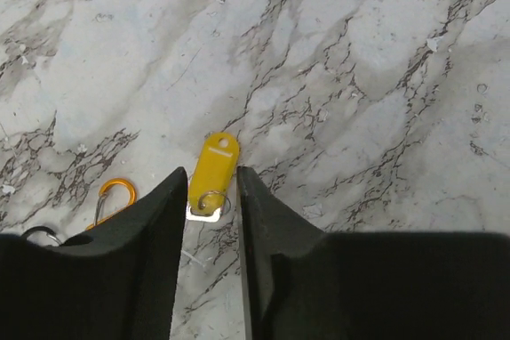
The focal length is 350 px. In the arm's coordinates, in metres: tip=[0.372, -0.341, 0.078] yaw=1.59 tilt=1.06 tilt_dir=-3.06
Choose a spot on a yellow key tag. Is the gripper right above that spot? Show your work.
Yellow key tag: pixel (220, 150)
Going straight down, the gripper lands at: (226, 179)
Offset right in the picture ≈ -0.003 m
Offset up in the picture ≈ 0.017 m
Picture right, in the arm's axes = (cos(yaw), sin(yaw)) = (cos(1.59), sin(1.59)) = (-0.019, 1.000)
Picture up, in the arm's axes = (-sin(yaw), cos(yaw)) = (-1.000, -0.019)
Move = offset right * picture right + offset up * picture up = -0.003 * (-0.019, 1.000) + 0.017 * (-1.000, -0.019) = (-0.017, -0.003) m
New position = tip + move = (0.372, -0.341) + (-0.017, -0.003) = (0.355, -0.344) m
Distance to move = sqrt((-0.017)^2 + (-0.003)^2) = 0.017 m
Lined up (within 0.02 m)? 0.017 < 0.02, so yes
